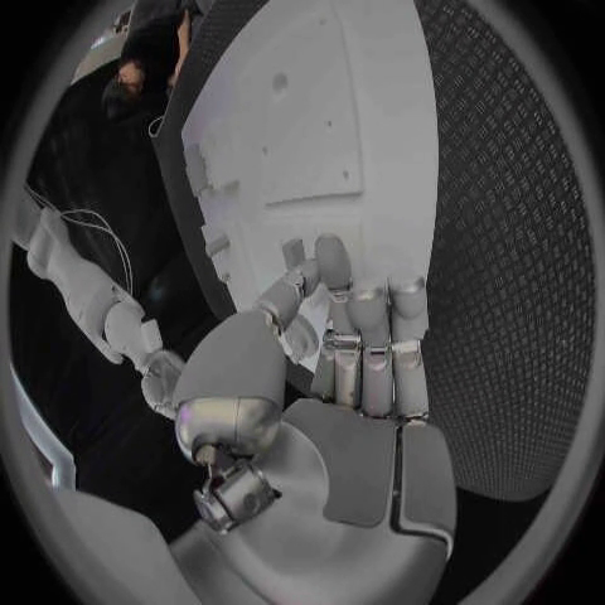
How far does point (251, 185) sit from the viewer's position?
0.558 ft

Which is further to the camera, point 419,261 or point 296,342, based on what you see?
point 296,342

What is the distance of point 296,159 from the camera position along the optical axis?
117mm

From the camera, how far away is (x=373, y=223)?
0.372 feet

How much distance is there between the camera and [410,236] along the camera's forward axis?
0.330 ft

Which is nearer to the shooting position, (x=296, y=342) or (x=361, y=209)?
(x=361, y=209)

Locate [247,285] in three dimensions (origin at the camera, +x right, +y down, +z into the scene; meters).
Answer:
(-0.099, -0.024, 0.286)

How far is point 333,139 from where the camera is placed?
0.094 metres

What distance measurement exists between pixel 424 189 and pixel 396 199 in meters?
0.019

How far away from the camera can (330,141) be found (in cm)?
9.6

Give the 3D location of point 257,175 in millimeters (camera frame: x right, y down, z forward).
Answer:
(-49, -106, 157)

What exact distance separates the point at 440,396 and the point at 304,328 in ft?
0.574

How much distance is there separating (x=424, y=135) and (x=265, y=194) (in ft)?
0.460

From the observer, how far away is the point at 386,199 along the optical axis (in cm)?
10.0

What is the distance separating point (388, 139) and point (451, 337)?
0.128 m

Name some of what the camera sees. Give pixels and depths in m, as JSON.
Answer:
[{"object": "board", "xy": [328, 126], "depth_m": 0.092}]

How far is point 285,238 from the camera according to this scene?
0.563 ft

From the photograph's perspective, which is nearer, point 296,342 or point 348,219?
point 348,219
